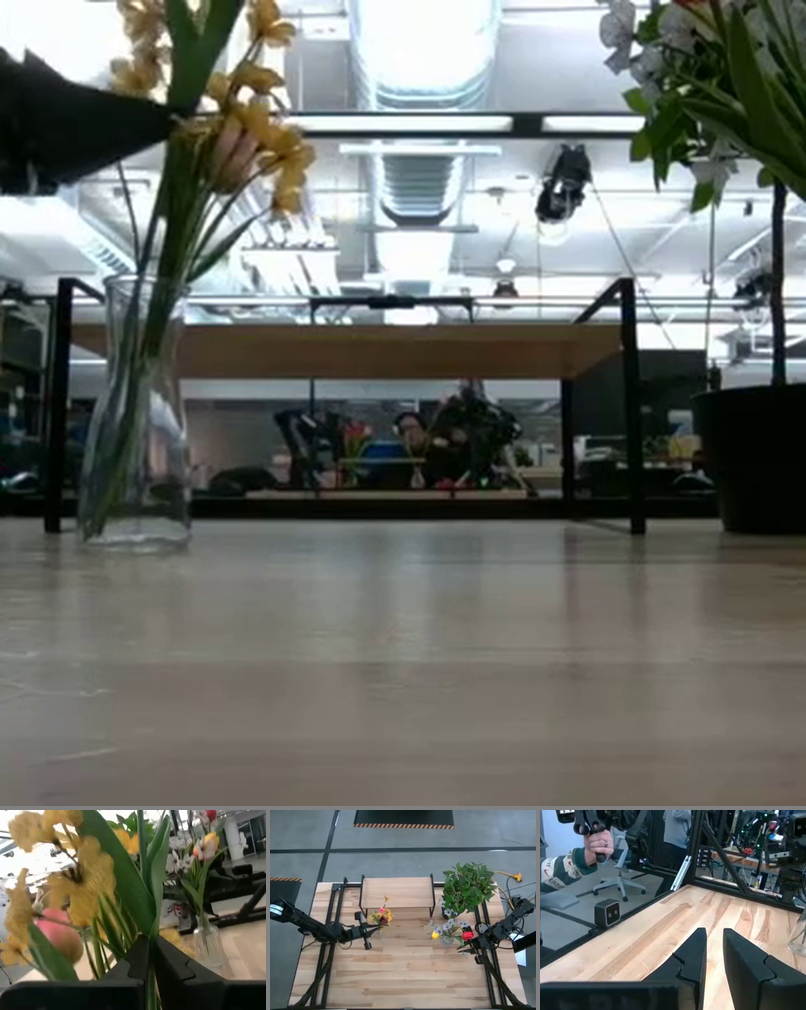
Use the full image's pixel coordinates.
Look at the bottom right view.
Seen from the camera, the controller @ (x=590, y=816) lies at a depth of 17.3 in.
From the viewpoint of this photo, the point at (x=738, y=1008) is 3.2 in away.
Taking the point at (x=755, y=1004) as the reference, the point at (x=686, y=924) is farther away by 17.9 in.
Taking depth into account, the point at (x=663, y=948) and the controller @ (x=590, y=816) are 11.8 in apart.
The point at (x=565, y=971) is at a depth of 13.3 in.
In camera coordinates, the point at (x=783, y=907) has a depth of 27.1 in.
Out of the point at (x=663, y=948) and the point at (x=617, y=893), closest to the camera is the point at (x=663, y=948).
